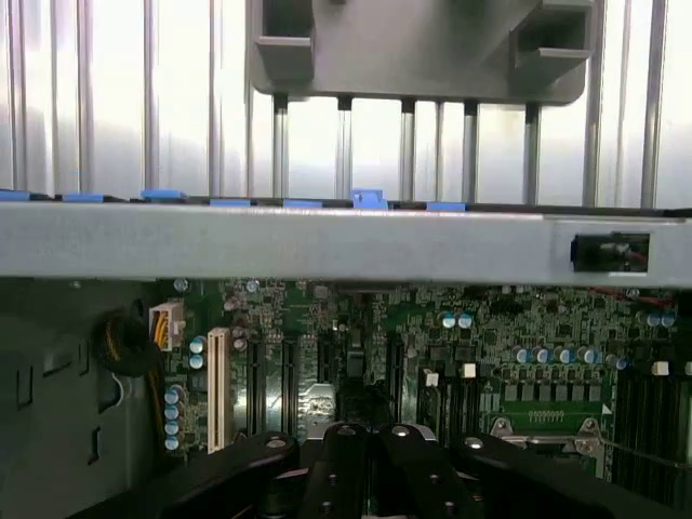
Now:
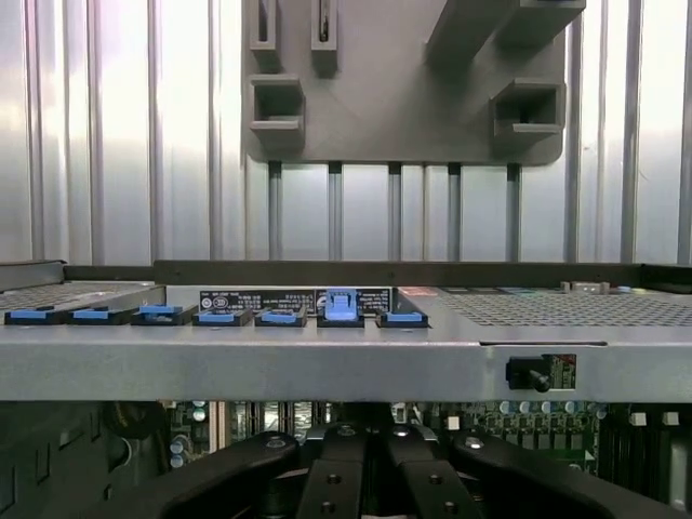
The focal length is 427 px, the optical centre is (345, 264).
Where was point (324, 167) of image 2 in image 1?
[334, 101]
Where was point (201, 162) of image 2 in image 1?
[201, 92]
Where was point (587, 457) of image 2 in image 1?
[604, 411]
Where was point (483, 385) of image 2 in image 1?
[545, 266]
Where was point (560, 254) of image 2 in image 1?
[579, 200]
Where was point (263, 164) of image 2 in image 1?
[268, 97]
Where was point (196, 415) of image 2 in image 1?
[192, 363]
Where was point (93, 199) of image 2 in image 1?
[82, 131]
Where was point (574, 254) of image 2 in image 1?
[594, 201]
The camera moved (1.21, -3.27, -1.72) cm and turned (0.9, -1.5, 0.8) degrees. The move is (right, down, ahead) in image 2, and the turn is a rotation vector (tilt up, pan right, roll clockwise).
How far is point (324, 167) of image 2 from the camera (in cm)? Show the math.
In image 1: (334, 101)
Lens distortion: small
With the camera's turn undone = (334, 101) rotated by (-0.9, 1.5, -0.8) degrees = (343, 109)
Shift in y = 109 − 167 = -58 px
Pixels from centre = 109 − 264 = -155 px
Depth = (focal length × move down − pixels from centre × move ahead) / shift = (427 × (-3.27) − (-155) × (-1.72)) / (-58) = (-1396.29 − 266.6) / (-58) = -1662.89 / (-58) = 28.7 cm
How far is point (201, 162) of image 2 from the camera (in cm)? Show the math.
In image 1: (201, 92)
Lens distortion: small
With the camera's turn undone = (201, 92) rotated by (-0.9, 1.5, -0.8) degrees = (212, 103)
Shift in y = 103 − 162 = -59 px
Pixels from centre = 103 − 264 = -161 px
Depth = (focal length × move down − pixels from centre × move ahead) / shift = (427 × (-3.27) − (-161) × (-1.72)) / (-59) = (-1396.29 − 276.92) / (-59) = -1673.21 / (-59) = 28.4 cm
